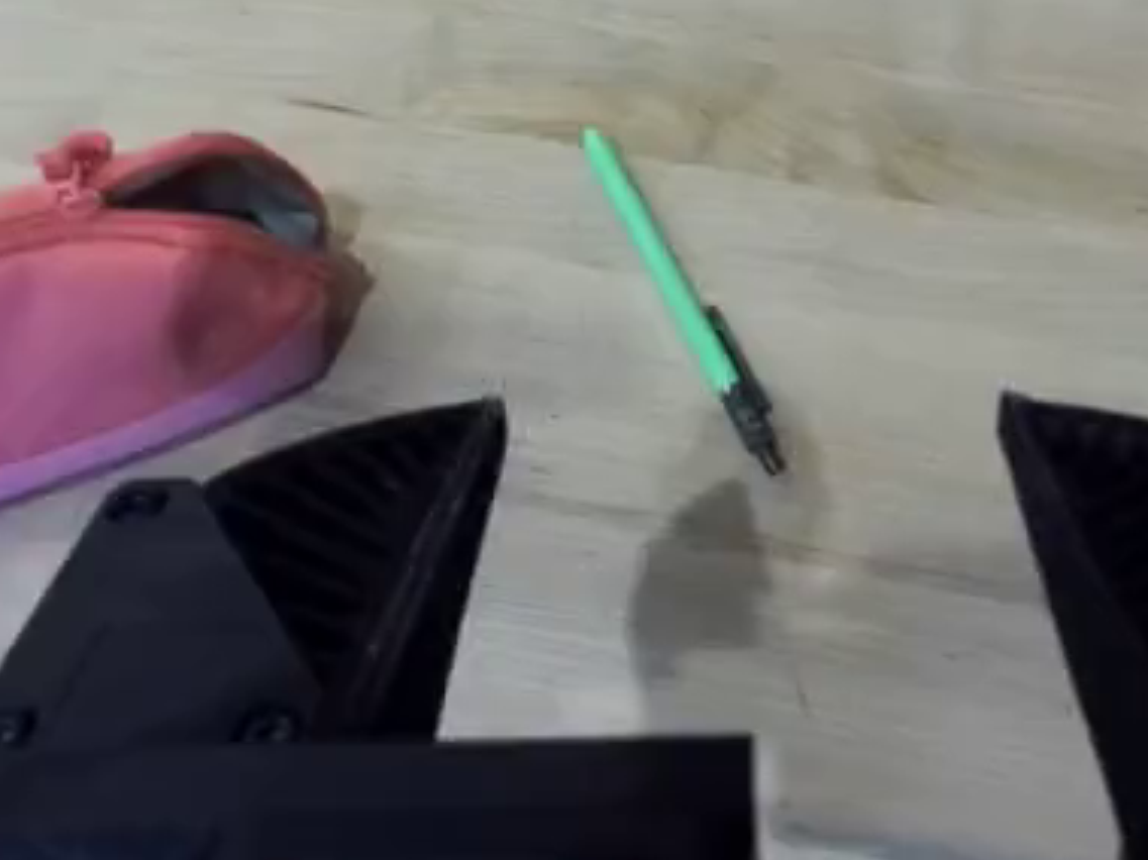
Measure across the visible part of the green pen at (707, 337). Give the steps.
Actual span ≈ 14.5 cm
Edges: (591, 129), (782, 470)
Span in the image = √((782 - 591)² + (470 - 129)²) = 391 px
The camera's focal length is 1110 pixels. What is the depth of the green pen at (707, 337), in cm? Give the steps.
Depth = focal length × actual span / span in the image = 1110 × 14.5 / 391 = 41.2 cm
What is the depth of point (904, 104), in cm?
41.8
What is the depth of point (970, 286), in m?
0.40
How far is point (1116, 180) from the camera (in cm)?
40.6
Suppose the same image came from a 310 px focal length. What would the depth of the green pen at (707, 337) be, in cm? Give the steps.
Depth = focal length × actual span / span in the image = 310 × 14.5 / 391 = 11.5 cm
